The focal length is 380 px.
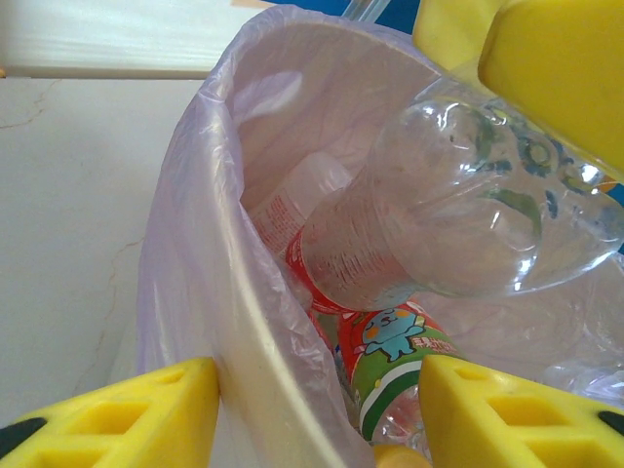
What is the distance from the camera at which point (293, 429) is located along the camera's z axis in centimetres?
7.2

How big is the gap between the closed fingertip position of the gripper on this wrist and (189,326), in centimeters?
3.6

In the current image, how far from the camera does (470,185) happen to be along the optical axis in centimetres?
12.5

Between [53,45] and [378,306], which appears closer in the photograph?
[378,306]

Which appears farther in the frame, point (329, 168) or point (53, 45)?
point (53, 45)

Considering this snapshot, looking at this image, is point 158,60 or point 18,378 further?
point 158,60

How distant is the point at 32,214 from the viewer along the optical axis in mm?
350

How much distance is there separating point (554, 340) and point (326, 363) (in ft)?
0.749

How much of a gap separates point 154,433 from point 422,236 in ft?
0.342

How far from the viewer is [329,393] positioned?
75 millimetres

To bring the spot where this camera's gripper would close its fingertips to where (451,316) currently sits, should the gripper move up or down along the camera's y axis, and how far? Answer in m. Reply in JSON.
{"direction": "down", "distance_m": 0.027}

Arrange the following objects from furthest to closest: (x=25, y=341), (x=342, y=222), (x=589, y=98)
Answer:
(x=25, y=341) → (x=342, y=222) → (x=589, y=98)

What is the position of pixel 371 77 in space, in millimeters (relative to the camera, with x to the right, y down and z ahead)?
(36, -94, 230)

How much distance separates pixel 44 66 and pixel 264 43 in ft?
1.420

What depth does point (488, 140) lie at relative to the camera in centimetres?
12.1

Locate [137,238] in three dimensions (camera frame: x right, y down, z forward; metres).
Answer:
(-0.181, 0.005, 0.395)

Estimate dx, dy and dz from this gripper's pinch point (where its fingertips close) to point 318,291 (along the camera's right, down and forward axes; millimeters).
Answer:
(1, -7, 95)

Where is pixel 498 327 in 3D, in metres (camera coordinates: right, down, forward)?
(0.130, 0.065, 0.265)

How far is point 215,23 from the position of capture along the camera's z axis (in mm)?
544

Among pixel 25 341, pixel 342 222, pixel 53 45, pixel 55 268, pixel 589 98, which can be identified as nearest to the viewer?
pixel 589 98

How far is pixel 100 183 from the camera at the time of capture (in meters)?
0.405

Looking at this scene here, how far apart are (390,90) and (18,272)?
1.087ft

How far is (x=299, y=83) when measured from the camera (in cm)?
20.8

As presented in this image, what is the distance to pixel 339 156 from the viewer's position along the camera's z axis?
0.271 metres

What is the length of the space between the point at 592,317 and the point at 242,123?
237 mm

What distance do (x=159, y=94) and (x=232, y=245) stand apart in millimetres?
520

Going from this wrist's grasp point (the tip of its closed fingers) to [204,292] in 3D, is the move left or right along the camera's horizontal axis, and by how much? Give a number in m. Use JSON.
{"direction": "left", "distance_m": 0.027}
